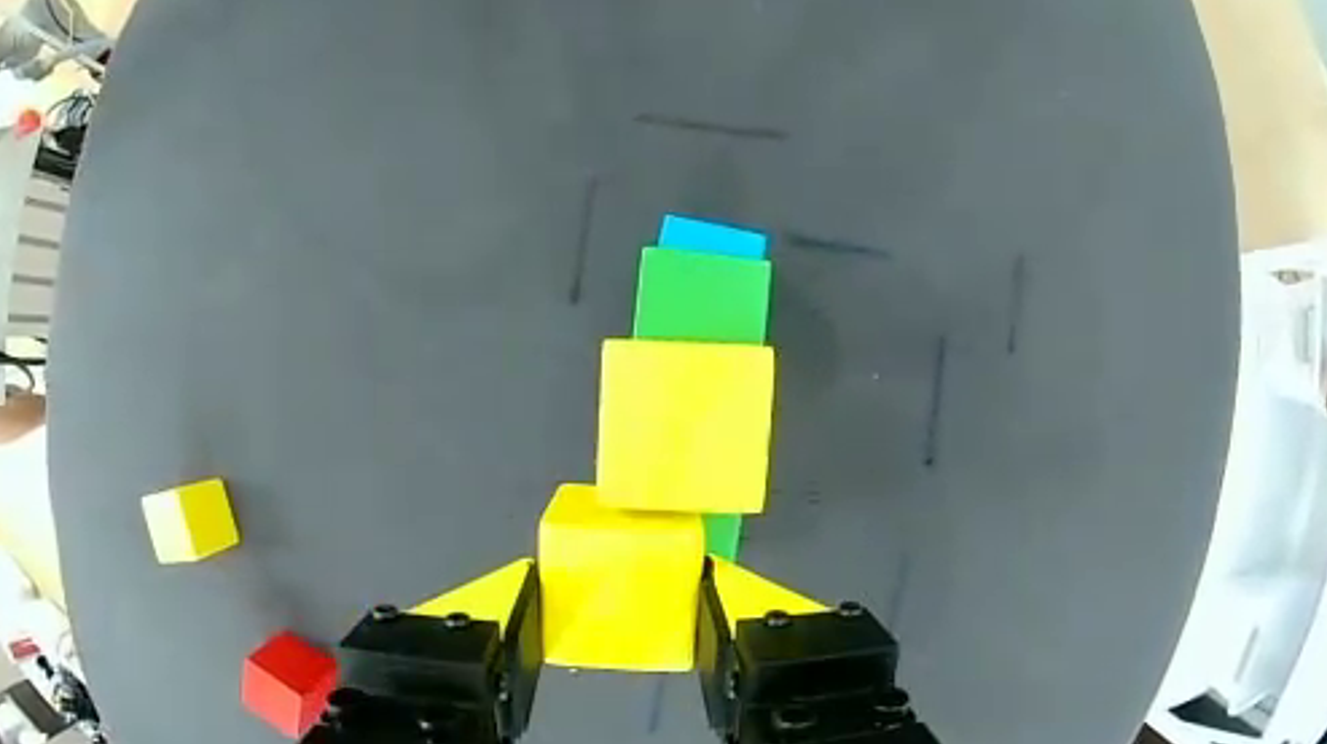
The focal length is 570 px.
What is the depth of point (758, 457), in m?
0.097
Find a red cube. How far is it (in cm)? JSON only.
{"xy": [288, 680], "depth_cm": 16.7}
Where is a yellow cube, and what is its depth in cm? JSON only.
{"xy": [683, 412], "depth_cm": 9.8}
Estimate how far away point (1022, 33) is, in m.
0.178
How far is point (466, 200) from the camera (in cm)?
19.0
